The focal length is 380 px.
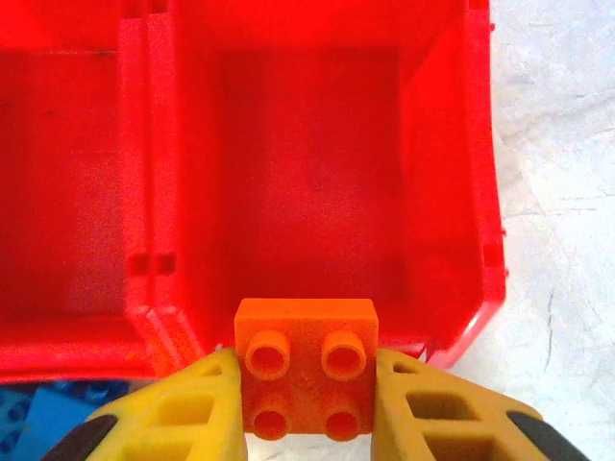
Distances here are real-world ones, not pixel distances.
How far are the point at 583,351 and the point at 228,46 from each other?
258 mm

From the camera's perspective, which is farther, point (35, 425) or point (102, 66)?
point (102, 66)

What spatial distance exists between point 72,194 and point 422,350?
0.194 m

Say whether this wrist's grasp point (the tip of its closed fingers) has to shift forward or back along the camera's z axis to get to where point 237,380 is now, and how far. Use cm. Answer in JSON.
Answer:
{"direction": "back", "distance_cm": 1.8}

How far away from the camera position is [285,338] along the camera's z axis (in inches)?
3.15

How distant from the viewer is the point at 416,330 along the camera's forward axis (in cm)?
16.8

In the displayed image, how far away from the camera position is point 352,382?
0.268 ft

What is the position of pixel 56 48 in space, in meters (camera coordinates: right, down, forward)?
(-0.133, -0.099, 0.202)

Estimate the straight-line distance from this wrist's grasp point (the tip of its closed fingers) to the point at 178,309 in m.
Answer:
0.057

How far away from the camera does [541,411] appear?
20.8 cm

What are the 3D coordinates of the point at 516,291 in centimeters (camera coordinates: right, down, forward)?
(11.9, 3.3, 20.9)

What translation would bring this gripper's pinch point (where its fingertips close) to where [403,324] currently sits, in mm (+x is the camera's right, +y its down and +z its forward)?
(44, 7, 80)

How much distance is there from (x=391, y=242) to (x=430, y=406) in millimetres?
138

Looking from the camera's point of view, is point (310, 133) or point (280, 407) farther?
point (310, 133)

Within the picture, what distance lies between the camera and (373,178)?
205mm

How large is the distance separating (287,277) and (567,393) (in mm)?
169

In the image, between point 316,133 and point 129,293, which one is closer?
point 129,293

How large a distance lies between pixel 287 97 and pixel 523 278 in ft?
0.539

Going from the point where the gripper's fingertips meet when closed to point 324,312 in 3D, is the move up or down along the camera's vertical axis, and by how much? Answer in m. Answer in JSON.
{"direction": "up", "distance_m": 0.018}

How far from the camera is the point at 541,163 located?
21.0cm

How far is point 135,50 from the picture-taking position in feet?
0.423

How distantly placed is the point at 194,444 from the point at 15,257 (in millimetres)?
198

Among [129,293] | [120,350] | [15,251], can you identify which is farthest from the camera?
[15,251]

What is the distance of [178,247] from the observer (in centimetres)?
12.7

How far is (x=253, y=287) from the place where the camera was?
20.3 cm

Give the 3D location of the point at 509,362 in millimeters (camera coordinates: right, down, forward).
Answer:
(115, 73, 209)

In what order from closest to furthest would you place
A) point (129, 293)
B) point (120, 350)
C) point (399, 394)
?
point (399, 394) → point (129, 293) → point (120, 350)
